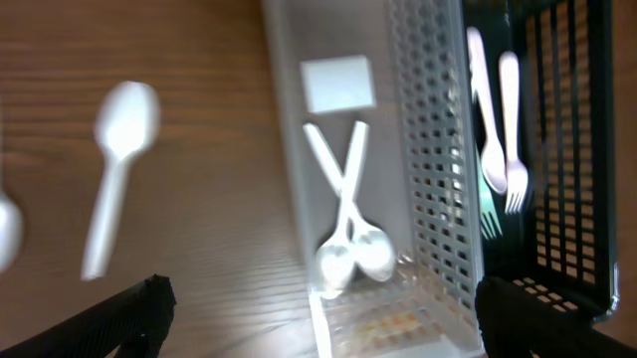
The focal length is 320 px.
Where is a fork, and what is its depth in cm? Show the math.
Pixel: (510, 66)
Edge pixels: (511, 53), (517, 212)
Apparent size = sqrt((517 - 511)^2 + (212 - 53)^2) = 159 px
True size ≈ 15.7 cm
Distance = focal length * true size / apparent size = 320 * 15.7 / 159 = 31.6 cm
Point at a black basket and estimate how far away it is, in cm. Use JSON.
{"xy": [551, 255], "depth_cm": 31.1}
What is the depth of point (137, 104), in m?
0.265
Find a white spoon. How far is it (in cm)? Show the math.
Pixel: (126, 125)
Edge pixels: (88, 280), (137, 83)
Apparent size = sqrt((137 - 88)^2 + (280 - 83)^2) = 203 px
True size ≈ 17.2 cm
Distance = focal length * true size / apparent size = 320 * 17.2 / 203 = 27.1 cm
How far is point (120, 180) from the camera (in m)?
0.269
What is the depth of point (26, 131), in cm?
25.5
